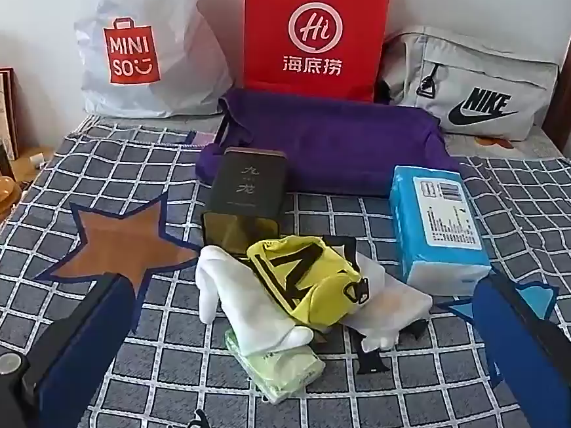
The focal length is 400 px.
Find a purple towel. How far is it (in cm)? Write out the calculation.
Position in the image: (338, 145)
Opposite edges: (217, 135), (448, 154)
Span in pixels = √((448 − 217)² + (154 − 135)²) = 232 px
True span ≈ 35.1 cm
Depth = focal length × true span / span in pixels = 400 × 35.1 / 232 = 60.5 cm
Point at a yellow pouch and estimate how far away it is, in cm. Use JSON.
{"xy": [302, 272], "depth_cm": 35.1}
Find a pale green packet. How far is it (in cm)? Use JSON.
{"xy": [280, 376], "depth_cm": 29.3}
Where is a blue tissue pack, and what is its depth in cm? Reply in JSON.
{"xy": [444, 257], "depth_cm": 37.9}
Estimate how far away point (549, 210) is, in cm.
54.8
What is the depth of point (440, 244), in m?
0.392
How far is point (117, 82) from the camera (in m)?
0.572
